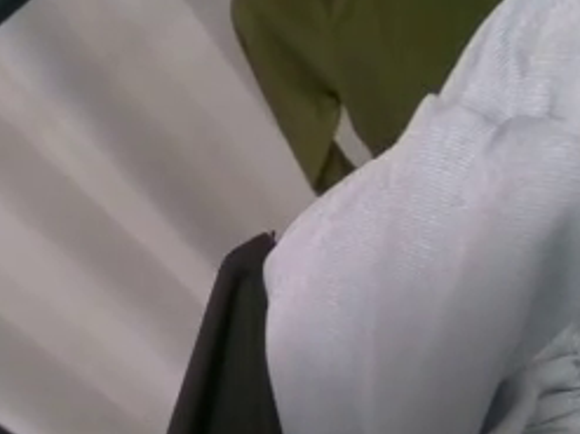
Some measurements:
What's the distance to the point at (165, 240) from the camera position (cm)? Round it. Approx. 129 cm.
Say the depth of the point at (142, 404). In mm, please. Approx. 1473 mm.
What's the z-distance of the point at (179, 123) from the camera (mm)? Approx. 1192 mm.
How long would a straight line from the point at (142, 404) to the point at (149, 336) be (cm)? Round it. Approx. 18 cm.
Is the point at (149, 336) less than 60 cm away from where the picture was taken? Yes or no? No.
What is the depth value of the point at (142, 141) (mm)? Approx. 1177 mm.
